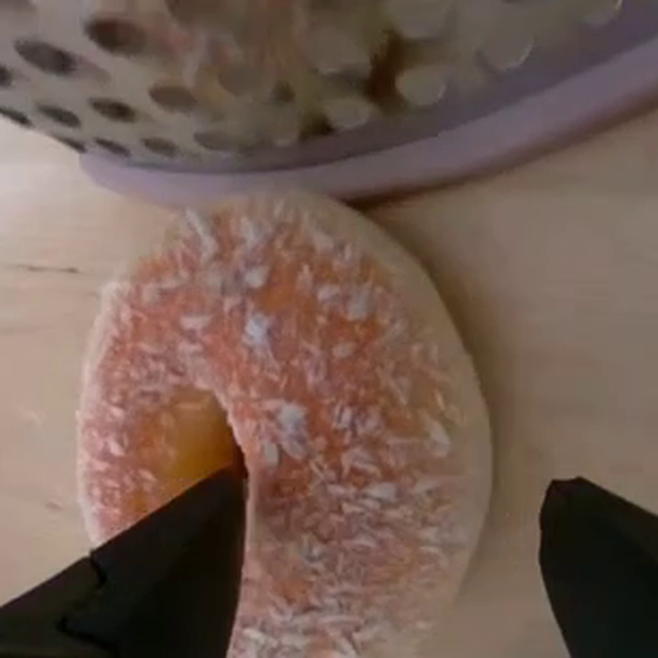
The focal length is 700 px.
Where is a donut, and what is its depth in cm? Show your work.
Position in the image: (289, 447)
Endpoints: (141, 257), (431, 625)
Size in pixels = sqrt((431 - 141)**2 + (625 - 257)**2) = 469 px
Actual size ~ 8.2 cm
Distance = focal length * actual size / size in pixels = 700 * 8.2 / 469 = 12.2 cm
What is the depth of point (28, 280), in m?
0.19
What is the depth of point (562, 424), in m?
0.12
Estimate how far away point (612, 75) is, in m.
0.11
